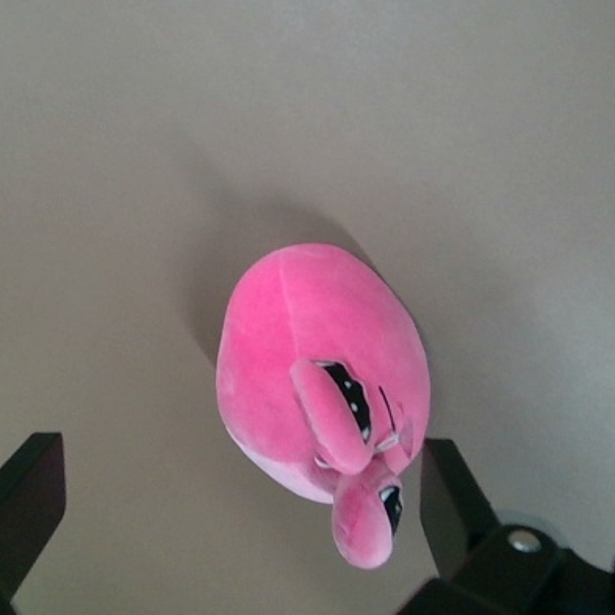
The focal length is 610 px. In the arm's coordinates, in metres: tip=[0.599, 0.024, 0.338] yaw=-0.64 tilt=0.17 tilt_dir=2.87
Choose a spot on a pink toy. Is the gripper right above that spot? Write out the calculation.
Pink toy: at (324, 379)
Spot straight below the gripper: (321, 288)
Gap right in the picture: about 0.008 m
Gap up in the picture: about -0.031 m
Picture right, in the arm's axes = (cos(yaw), sin(yaw)) = (cos(-0.64), sin(-0.64)) = (0.802, -0.597)
Picture up, in the arm's axes = (-sin(yaw), cos(yaw)) = (0.597, 0.802)
Move = gap right * picture right + gap up * picture up = 0.008 * (0.802, -0.597) + (-0.031) * (0.597, 0.802) = (-0.012, -0.030) m
Goal = tip + move = (0.599, 0.024) + (-0.012, -0.030) = (0.587, -0.006) m
Distance to move = sqrt((-0.012)^2 + (-0.030)^2) = 0.032 m
Lined up (within 0.02 m)? 0.032 >= 0.02, so no
